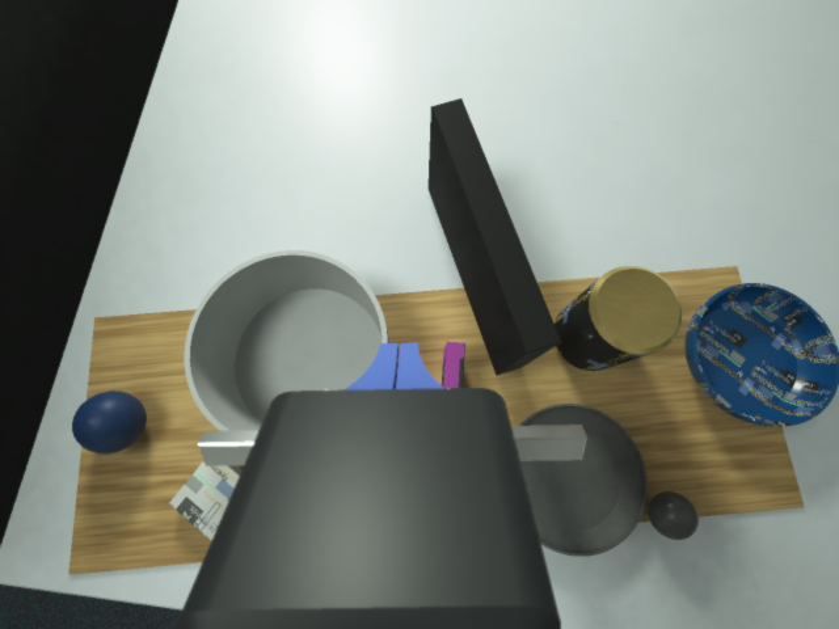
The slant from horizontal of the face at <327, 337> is 0°.
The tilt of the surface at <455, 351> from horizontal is 0°.
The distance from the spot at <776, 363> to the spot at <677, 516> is 7.7 inches.
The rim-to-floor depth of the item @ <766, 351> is 1.2 inches.
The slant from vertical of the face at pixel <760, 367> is 90°.
